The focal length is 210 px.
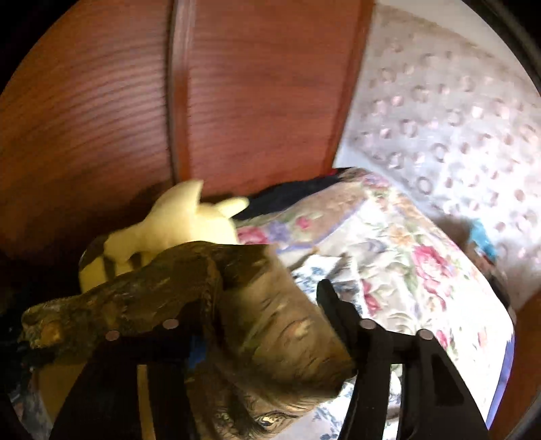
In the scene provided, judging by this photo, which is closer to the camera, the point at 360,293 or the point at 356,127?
the point at 360,293

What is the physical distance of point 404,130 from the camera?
122.0 cm

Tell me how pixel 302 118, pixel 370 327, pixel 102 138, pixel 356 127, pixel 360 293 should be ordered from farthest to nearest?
pixel 356 127 > pixel 302 118 > pixel 360 293 > pixel 102 138 > pixel 370 327

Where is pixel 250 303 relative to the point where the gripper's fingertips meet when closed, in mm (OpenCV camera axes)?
(-9, -4, -39)

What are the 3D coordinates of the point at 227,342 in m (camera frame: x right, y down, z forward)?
(-0.018, 0.049, 0.083)

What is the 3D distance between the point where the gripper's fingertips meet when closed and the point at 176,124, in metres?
0.467

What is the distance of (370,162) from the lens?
5.187 ft

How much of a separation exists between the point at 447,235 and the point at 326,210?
4.391ft

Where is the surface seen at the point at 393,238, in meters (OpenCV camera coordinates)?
(0.468, 0.025, 0.688)

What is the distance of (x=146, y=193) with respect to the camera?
50.5cm

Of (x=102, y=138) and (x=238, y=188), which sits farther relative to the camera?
(x=238, y=188)

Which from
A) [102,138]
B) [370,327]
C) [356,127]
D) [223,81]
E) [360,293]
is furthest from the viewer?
[356,127]

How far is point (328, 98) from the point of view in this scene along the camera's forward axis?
661 mm

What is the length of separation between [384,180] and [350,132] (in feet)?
3.019

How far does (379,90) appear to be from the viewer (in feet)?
3.988

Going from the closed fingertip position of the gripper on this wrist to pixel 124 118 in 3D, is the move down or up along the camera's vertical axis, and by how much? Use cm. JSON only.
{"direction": "up", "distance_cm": 29.2}

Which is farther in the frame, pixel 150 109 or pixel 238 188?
pixel 238 188

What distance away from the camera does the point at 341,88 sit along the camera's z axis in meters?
0.655

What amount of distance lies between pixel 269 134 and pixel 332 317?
647mm

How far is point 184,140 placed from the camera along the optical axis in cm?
46.5

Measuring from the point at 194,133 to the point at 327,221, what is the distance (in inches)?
18.19

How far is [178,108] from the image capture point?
1.288 ft

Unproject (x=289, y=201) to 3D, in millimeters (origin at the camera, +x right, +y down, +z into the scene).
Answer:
(64, -91, 634)

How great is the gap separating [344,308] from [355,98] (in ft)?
6.257

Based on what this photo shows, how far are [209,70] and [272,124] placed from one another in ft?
0.933

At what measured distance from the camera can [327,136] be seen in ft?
2.663

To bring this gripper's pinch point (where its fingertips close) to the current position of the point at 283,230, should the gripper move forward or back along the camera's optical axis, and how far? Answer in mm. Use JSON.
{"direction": "forward", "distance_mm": 415}
